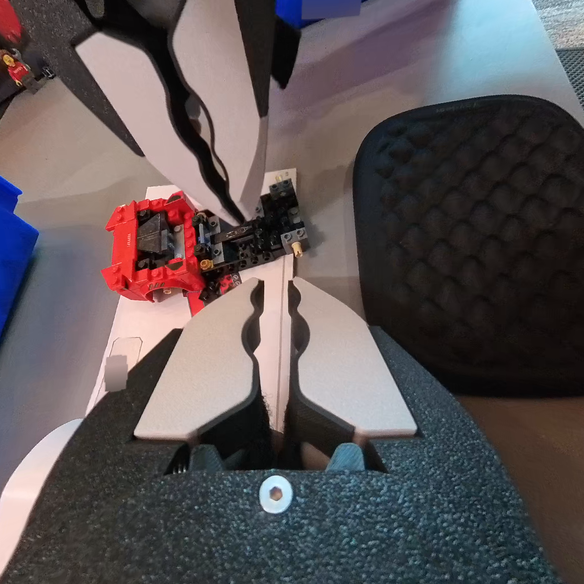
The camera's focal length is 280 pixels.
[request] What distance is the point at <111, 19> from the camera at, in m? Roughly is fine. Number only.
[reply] 0.10
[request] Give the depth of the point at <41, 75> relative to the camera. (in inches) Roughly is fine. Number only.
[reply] 14
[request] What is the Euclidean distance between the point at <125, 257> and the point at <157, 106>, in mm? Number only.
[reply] 90
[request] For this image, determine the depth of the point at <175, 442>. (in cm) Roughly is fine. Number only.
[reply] 6
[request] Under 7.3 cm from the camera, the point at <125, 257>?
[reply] No
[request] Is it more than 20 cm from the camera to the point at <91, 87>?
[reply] No
